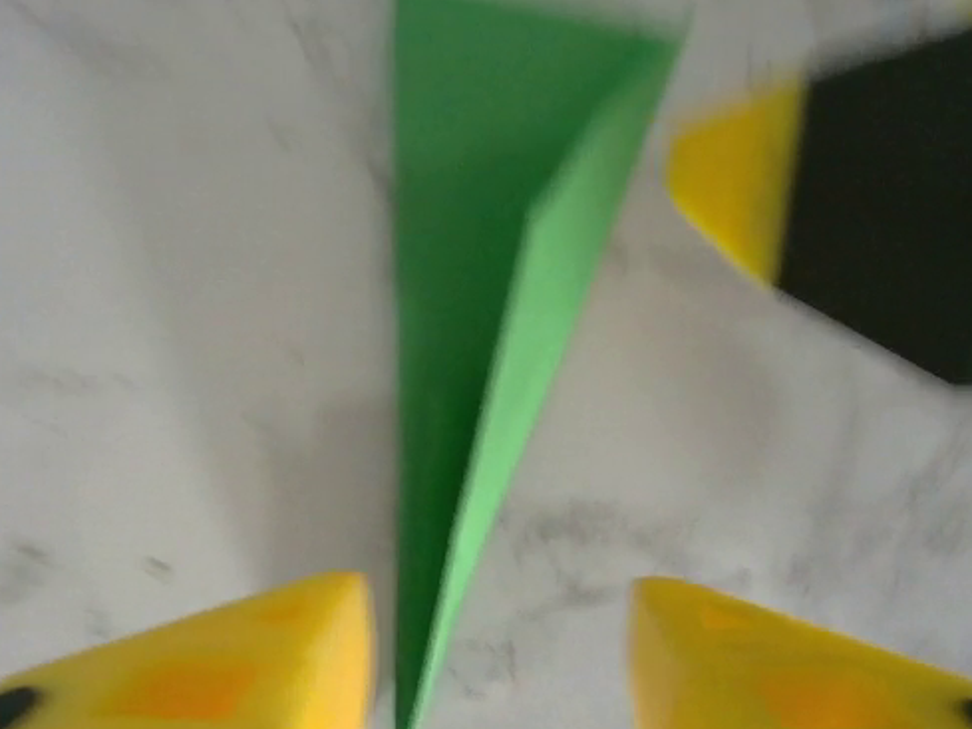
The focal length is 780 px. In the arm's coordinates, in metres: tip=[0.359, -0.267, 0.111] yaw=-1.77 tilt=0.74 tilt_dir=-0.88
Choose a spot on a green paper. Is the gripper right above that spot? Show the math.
Green paper: at (527, 100)
Where the gripper would land: (289, 510)
Gap right in the image: about 0.061 m
Gap up in the image: about 0.108 m
Image right, in the arm's axes = (cos(yaw), sin(yaw)) = (cos(-1.77), sin(-1.77)) = (-0.198, -0.980)
Image up, in the arm's axes = (-sin(yaw), cos(yaw)) = (0.980, -0.198)
Move = gap right * image right + gap up * image up = 0.061 * (-0.198, -0.980) + 0.108 * (0.980, -0.198) = (0.094, -0.081) m
New position = tip + move = (0.359, -0.267) + (0.094, -0.081) = (0.453, -0.348) m
Distance to move = sqrt(0.094^2 + (-0.081)^2) = 0.124 m
Lined up (within 0.02 m)? 0.124 >= 0.02, so no
